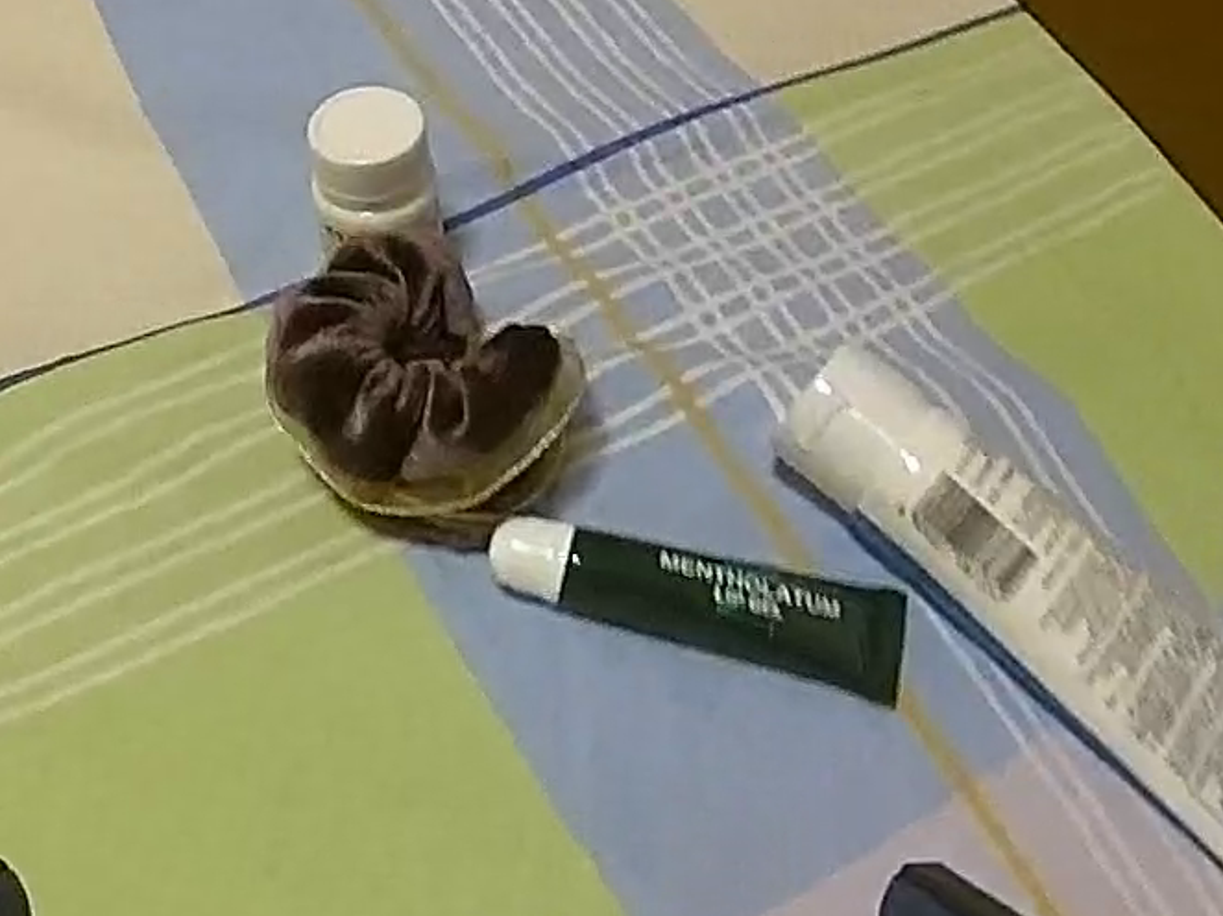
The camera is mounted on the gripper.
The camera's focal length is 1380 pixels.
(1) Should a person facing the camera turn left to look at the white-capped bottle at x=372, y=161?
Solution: no
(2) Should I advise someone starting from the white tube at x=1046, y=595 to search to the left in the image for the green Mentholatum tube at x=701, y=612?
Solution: yes
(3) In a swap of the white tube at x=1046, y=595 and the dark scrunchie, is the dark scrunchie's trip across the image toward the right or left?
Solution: right
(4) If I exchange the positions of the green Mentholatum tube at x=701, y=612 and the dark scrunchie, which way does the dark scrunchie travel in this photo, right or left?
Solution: right
